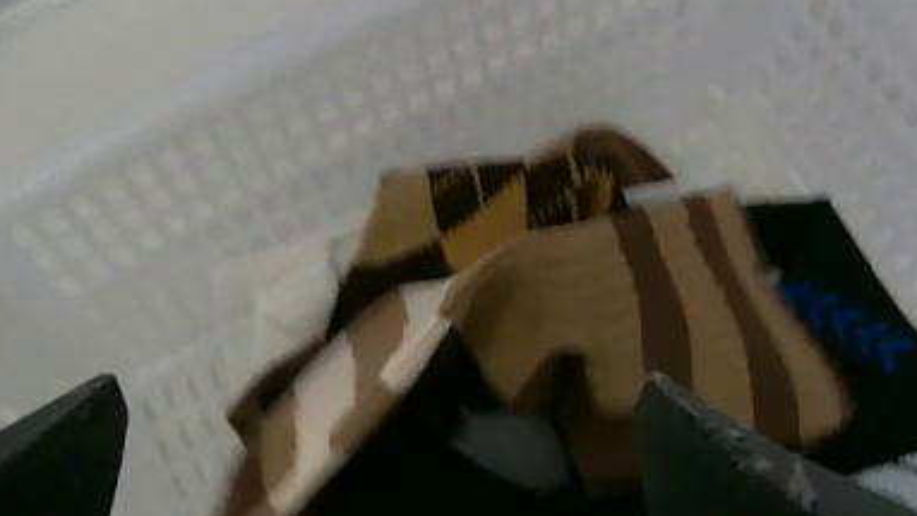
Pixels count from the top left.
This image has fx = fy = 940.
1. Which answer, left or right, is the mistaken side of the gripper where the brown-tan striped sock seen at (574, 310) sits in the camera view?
Left
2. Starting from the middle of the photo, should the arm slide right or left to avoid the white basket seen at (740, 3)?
Left
